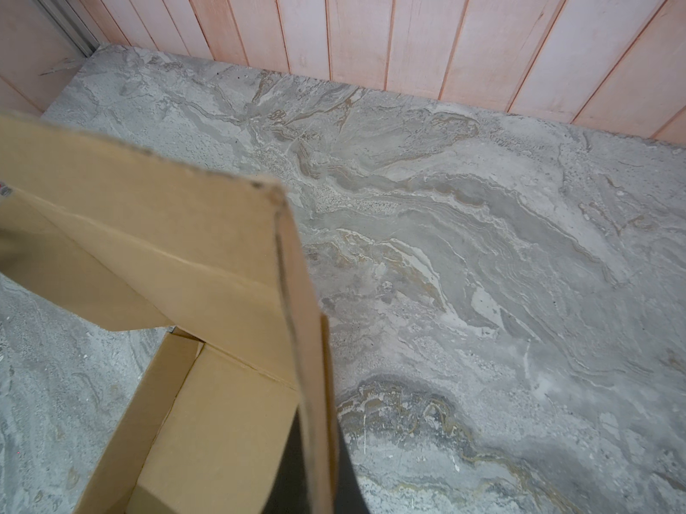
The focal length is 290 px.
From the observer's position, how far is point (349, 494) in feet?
0.20

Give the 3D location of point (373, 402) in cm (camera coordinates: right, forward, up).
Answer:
(2.4, 25.5, -11.8)

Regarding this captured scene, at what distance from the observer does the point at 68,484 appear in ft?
0.79

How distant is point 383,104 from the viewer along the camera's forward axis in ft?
1.20

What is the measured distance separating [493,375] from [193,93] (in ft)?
1.62

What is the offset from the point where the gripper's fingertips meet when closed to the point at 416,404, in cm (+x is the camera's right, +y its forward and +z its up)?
(7.1, 15.8, -6.8)

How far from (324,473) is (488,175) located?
1.074 feet

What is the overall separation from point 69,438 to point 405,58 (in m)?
0.52

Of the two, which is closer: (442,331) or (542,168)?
(442,331)

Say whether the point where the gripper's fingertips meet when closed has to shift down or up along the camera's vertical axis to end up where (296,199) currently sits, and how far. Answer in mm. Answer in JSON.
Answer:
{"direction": "up", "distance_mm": 111}

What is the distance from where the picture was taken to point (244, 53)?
1.337 ft

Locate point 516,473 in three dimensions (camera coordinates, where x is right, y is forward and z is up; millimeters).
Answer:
(128, 235, -152)

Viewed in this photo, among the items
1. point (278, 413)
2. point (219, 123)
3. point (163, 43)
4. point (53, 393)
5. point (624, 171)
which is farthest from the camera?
point (163, 43)

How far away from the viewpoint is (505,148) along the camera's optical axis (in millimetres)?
333

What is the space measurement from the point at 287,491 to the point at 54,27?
0.75 m

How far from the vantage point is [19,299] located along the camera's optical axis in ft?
1.01

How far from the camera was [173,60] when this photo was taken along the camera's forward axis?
16.99 inches

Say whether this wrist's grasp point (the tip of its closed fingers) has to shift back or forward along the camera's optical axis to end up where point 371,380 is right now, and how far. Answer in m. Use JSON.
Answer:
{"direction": "forward", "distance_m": 0.166}

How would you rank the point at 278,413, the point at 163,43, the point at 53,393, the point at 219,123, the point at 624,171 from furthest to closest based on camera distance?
the point at 163,43, the point at 219,123, the point at 624,171, the point at 53,393, the point at 278,413

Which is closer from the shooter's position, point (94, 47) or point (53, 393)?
point (53, 393)

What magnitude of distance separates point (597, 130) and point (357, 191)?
25.8 centimetres

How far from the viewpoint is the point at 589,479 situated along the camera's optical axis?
23.3cm

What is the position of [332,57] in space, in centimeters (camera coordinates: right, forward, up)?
(-1.6, 36.9, 24.3)

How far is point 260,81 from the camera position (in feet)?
1.31

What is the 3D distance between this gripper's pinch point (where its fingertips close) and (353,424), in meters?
0.18

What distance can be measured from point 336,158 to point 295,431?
0.31 m

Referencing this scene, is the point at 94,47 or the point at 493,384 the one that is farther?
the point at 94,47
